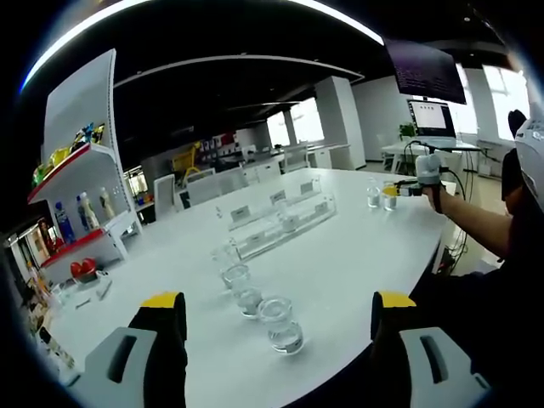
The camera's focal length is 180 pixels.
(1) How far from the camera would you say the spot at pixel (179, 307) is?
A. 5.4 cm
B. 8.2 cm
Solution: B
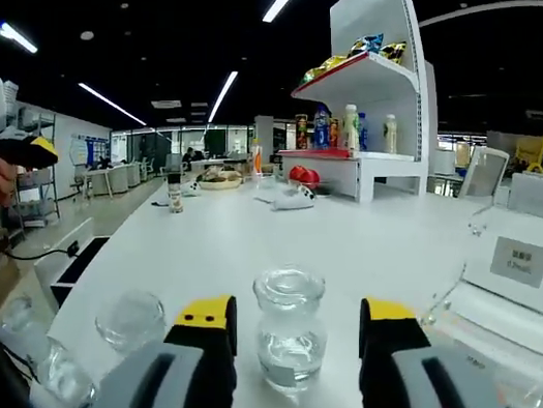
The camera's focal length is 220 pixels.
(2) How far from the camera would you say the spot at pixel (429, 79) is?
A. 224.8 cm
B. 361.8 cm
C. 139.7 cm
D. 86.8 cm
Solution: A
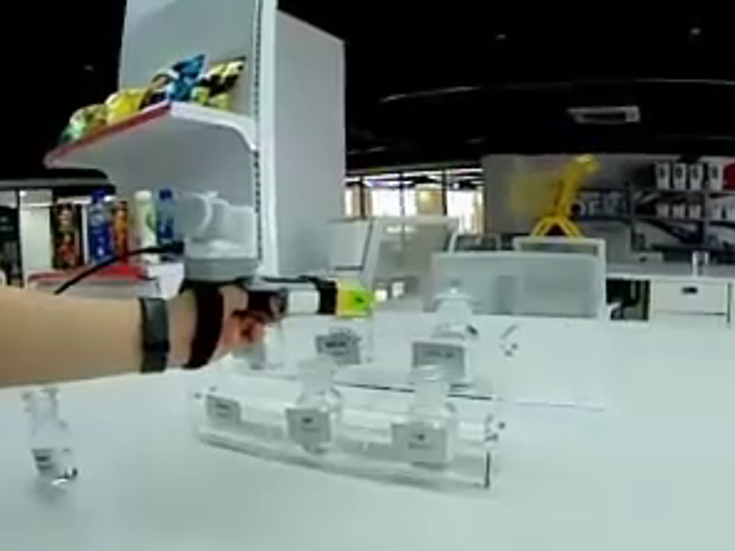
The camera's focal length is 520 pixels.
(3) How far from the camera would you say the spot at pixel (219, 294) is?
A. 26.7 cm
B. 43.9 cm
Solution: B
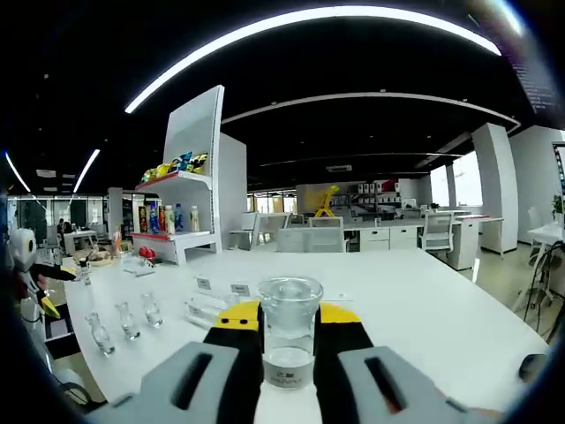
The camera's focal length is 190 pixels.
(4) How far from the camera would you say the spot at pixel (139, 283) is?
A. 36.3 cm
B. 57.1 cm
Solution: B
